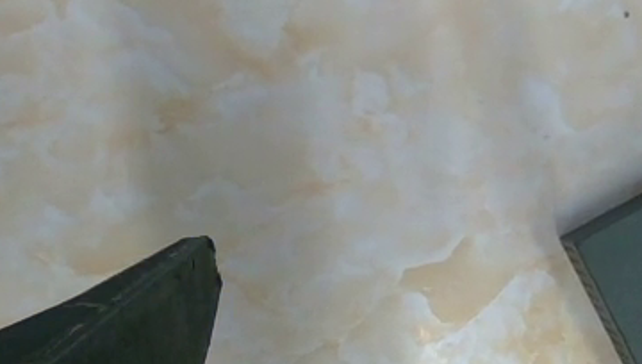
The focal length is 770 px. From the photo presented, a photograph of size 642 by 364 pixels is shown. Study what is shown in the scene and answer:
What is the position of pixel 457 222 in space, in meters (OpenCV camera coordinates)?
(0.052, 0.015, 0.291)

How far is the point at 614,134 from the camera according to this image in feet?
0.94

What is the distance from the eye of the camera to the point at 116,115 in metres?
0.30

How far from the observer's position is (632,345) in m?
0.26

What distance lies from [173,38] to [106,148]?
48 mm

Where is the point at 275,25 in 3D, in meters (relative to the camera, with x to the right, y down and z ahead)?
(-0.016, -0.059, 0.296)

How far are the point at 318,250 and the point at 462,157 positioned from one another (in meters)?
0.07

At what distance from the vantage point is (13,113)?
30.3 centimetres

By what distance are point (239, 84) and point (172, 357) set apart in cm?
17.8

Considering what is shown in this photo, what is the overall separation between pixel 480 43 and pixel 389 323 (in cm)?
11.2

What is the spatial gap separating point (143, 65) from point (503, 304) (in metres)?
0.16

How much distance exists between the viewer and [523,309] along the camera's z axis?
28.9 cm

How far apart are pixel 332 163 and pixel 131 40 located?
88 mm

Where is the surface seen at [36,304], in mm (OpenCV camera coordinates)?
(-103, 45, 303)

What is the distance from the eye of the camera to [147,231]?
0.30 metres

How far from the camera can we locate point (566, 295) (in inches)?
11.33

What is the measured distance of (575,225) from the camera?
28.7cm

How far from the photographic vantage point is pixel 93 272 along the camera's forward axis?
301 millimetres
